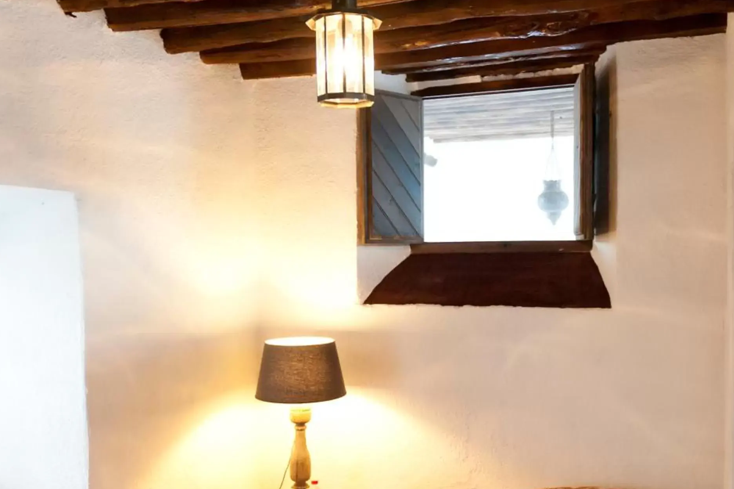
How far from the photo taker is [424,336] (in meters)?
3.56

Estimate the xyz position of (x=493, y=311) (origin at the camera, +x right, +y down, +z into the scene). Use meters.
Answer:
(0.56, 0.30, 3.43)

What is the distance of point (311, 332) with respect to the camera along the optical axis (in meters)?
3.78

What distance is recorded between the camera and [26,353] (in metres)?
3.01

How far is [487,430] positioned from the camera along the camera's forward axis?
3436 mm

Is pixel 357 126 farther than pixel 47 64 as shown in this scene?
Yes

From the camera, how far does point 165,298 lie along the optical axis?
3.28 m

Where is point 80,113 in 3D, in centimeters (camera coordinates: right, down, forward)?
(-103, -47, 291)

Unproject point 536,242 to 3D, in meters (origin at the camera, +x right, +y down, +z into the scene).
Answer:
(0.75, -0.01, 3.47)

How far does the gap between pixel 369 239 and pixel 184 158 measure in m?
0.87

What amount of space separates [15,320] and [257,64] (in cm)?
154

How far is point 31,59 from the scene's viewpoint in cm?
273

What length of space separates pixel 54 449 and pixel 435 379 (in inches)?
62.9

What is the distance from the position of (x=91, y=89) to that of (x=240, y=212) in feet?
3.18

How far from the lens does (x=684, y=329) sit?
312 centimetres

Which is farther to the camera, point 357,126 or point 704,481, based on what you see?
point 357,126

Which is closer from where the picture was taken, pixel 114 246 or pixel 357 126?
pixel 114 246

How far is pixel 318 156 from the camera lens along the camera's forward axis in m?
3.75

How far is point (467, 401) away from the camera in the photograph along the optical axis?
3.47m

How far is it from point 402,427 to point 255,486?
0.81 metres

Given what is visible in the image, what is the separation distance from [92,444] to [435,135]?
7.51 feet
